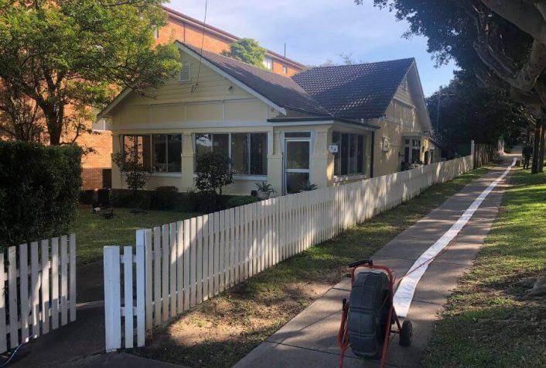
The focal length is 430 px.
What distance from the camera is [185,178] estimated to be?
1650cm

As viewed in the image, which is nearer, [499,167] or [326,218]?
[326,218]

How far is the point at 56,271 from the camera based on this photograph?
4566mm

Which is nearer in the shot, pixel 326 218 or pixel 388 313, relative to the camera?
pixel 388 313

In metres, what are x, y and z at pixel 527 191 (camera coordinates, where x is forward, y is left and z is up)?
(17.61, -10.34, -0.31)

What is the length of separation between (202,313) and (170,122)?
1273 centimetres

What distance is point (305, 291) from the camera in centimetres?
593

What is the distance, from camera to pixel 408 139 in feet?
79.4

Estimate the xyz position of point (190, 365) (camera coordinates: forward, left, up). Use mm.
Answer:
(3947, 751, -1651)

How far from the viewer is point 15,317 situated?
13.6 ft

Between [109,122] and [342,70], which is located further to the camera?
[342,70]

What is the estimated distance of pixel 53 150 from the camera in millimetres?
7566

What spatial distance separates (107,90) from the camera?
14.6 meters

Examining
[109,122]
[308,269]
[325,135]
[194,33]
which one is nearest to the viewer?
[308,269]

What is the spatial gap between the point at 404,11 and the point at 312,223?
9.56 meters

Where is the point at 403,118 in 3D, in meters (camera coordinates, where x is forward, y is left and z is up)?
(23.16, -6.97, 3.52)

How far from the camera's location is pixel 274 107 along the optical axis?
46.8 feet

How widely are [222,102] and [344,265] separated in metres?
10.0

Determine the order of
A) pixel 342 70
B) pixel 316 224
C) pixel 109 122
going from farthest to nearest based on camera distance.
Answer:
pixel 342 70 > pixel 109 122 > pixel 316 224

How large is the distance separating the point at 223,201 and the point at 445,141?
3698 cm

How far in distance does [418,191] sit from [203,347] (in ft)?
49.5

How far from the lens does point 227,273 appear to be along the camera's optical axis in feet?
19.6

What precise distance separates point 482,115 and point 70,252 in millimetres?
37024
